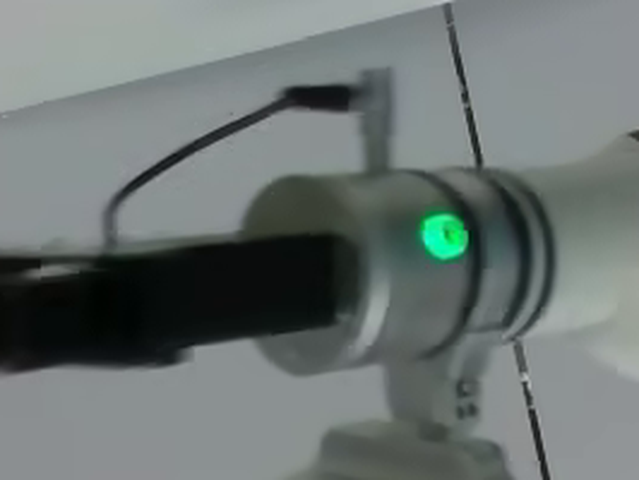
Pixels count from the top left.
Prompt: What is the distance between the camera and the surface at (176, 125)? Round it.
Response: ~34 in

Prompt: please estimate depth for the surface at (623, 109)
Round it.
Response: ~33 in

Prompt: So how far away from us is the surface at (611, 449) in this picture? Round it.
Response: ~31 in

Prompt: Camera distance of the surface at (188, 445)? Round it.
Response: ~33 in

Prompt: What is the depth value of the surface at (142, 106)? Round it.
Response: ~34 in

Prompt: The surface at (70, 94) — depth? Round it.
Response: ~34 in

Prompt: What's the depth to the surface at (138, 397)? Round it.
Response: ~33 in

